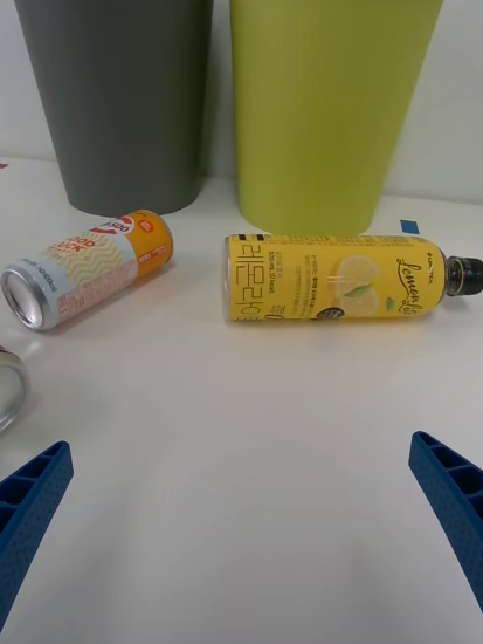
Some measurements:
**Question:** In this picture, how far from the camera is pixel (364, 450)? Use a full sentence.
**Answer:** The depth of pixel (364, 450) is 10.3 inches.

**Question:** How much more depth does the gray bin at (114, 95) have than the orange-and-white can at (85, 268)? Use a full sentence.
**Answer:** The depth of the gray bin at (114, 95) exceeds that of the orange-and-white can at (85, 268) by 3.8 inches.

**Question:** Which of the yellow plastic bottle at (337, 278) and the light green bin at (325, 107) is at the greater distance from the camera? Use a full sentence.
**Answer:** In this photo, of the yellow plastic bottle at (337, 278) and the light green bin at (325, 107), the more distant one is the light green bin.

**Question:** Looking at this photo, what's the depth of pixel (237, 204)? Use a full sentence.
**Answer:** The distance between the lens and pixel (237, 204) is 21.9 inches.

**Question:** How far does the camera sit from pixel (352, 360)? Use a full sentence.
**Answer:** Pixel (352, 360) sits 12.9 inches from the camera.

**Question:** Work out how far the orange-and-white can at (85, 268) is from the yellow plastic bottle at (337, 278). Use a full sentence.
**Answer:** Measured in 3D, the distance from the orange-and-white can at (85, 268) to the yellow plastic bottle at (337, 278) is 7.1 inches.

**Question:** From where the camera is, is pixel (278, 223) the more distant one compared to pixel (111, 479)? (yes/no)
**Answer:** yes

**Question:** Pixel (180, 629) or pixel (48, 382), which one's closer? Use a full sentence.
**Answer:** Depth-wise, of pixel (48, 382) and pixel (180, 629), the nearer is pixel (180, 629).

